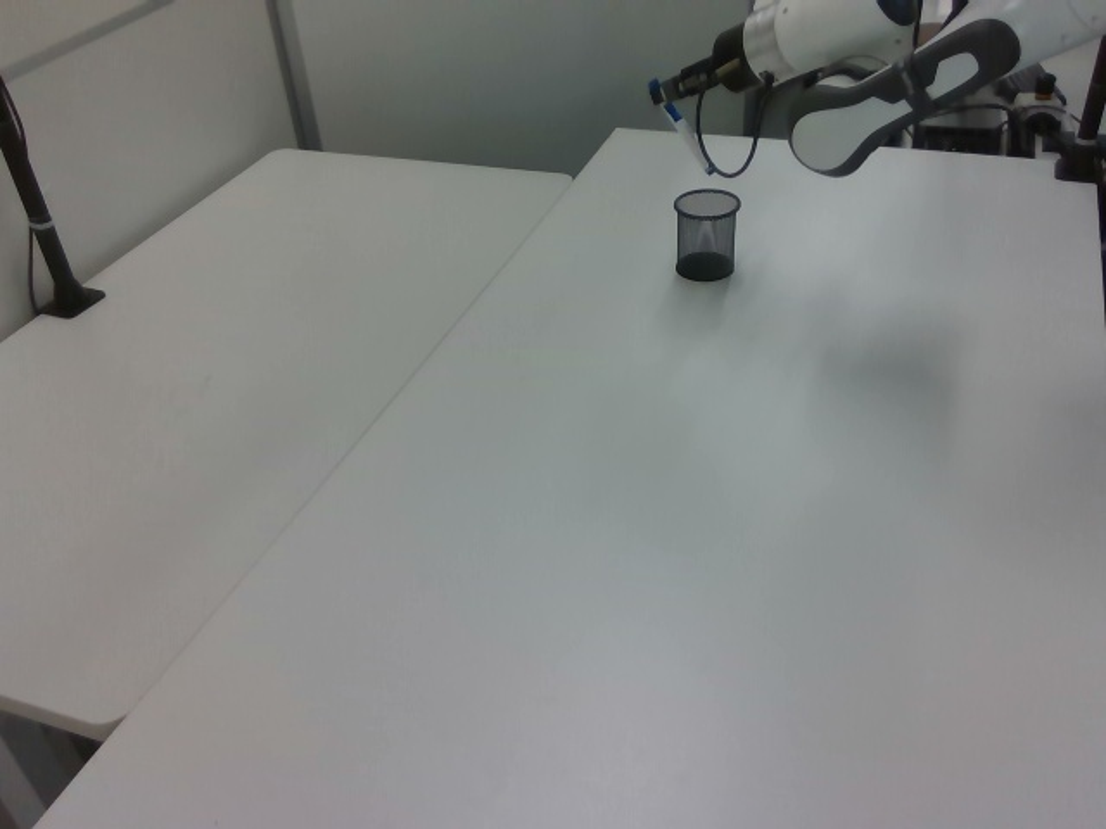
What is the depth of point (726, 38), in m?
1.238
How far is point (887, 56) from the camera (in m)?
1.131
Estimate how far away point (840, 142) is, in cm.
110.6
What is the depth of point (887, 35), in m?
1.103
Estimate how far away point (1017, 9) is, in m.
0.969
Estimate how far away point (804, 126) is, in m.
1.121
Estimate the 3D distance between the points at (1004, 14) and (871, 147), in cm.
17.9
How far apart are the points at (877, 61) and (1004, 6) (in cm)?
17.9
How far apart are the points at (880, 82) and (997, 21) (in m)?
0.120
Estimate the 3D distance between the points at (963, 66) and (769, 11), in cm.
26.2
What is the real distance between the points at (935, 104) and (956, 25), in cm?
7.5
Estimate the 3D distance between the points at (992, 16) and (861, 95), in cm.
14.1
